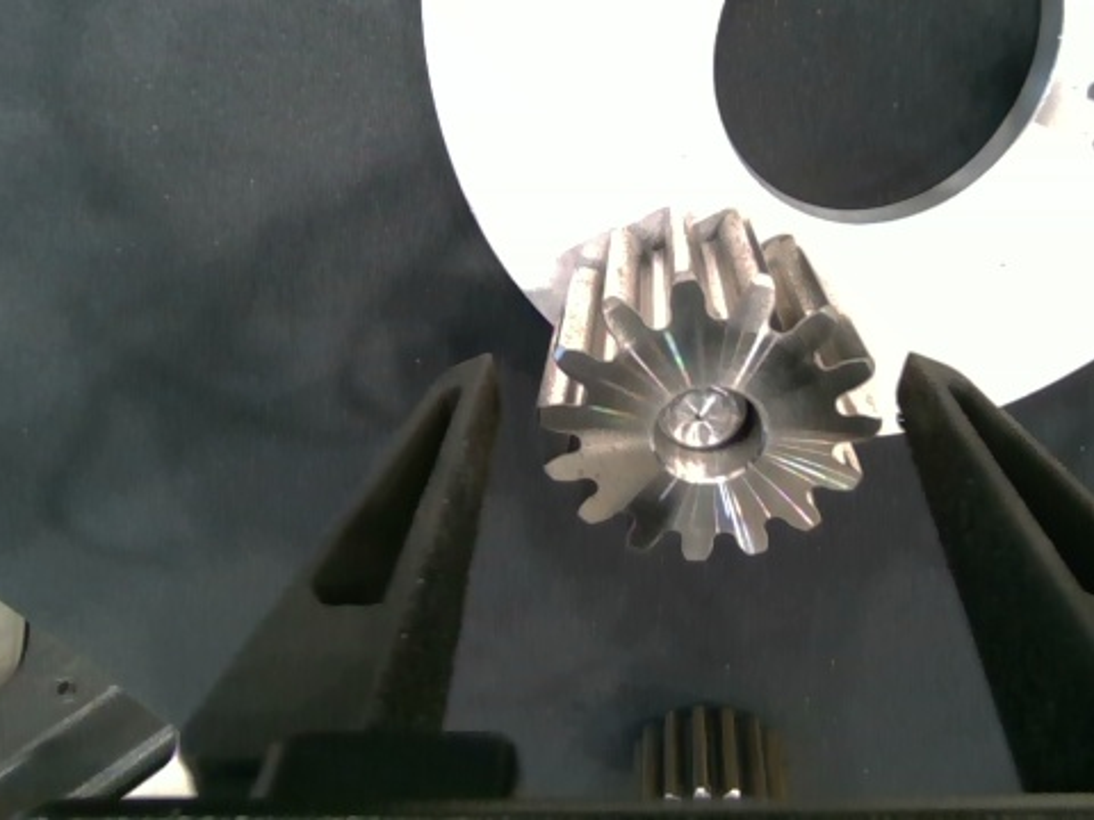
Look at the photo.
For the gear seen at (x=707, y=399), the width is 1.9 in.
